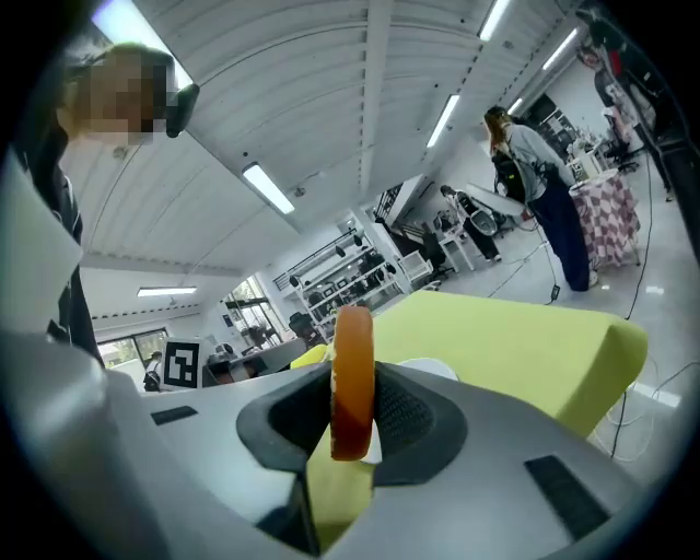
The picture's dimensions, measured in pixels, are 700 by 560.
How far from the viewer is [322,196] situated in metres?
3.279

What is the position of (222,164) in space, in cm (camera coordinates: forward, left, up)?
(122.7, 134.5, 120.9)

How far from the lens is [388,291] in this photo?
4486mm

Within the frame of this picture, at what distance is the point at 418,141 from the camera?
288.4 cm

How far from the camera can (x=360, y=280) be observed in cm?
339.1

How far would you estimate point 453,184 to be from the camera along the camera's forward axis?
386.2 centimetres

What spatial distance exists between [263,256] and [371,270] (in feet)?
9.449

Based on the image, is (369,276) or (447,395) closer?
(447,395)

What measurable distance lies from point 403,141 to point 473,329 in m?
3.949

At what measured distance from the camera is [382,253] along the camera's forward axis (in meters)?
3.675

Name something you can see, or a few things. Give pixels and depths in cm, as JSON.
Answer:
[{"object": "plate", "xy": [421, 364], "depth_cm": 21.2}, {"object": "crust", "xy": [353, 372], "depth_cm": 8.1}]

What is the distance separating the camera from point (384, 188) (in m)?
3.922

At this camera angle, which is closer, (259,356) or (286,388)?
(286,388)

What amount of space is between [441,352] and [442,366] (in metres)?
0.052

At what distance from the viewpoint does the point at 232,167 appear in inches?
57.93

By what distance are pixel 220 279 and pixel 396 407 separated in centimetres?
494.4

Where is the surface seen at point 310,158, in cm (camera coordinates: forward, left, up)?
(212.6, 64.7, 187.6)

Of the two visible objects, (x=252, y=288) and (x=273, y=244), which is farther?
(x=252, y=288)
